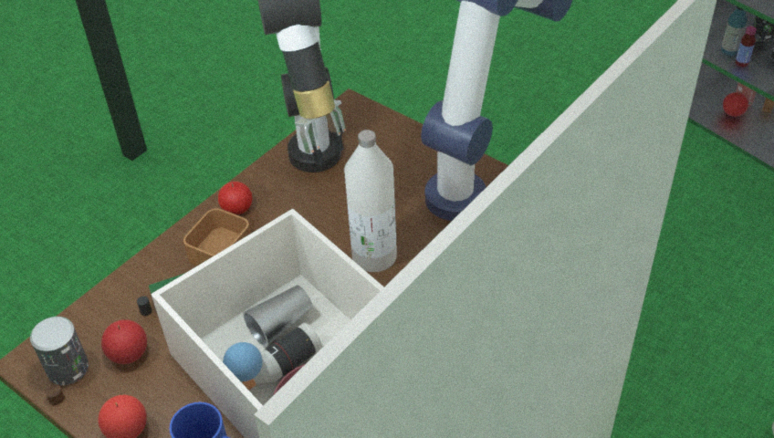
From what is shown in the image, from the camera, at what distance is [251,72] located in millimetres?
3678

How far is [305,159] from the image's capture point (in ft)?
6.780

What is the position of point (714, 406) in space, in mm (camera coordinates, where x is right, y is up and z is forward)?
(871, -499, 2581)

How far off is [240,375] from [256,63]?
228.1cm

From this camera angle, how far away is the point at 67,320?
1.683 m

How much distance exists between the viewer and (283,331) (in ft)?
5.739

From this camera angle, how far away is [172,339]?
168.5cm

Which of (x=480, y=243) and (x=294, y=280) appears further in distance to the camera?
(x=294, y=280)

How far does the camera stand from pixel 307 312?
1780 millimetres

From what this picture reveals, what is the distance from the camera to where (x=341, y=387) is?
1.060m

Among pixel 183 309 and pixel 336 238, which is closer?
pixel 183 309

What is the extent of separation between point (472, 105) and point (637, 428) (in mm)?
1166

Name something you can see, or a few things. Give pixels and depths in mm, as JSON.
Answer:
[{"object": "cup", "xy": [277, 314], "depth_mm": 1731}, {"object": "can", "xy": [59, 350], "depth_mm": 1652}]

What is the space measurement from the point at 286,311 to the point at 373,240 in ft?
0.707

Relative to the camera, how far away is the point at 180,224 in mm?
1993

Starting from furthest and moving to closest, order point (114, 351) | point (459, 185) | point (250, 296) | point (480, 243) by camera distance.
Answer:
point (459, 185) > point (250, 296) > point (114, 351) > point (480, 243)

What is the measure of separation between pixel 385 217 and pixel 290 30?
0.391 meters

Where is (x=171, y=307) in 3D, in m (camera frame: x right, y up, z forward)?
(-0.373, -0.152, 1.677)
